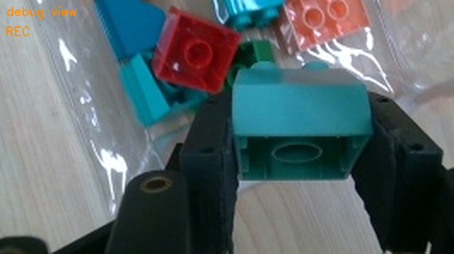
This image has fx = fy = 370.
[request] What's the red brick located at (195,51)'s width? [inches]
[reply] 1.4 inches
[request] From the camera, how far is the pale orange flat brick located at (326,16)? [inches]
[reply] 8.3 inches
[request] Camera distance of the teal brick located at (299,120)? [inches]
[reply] 3.2 inches
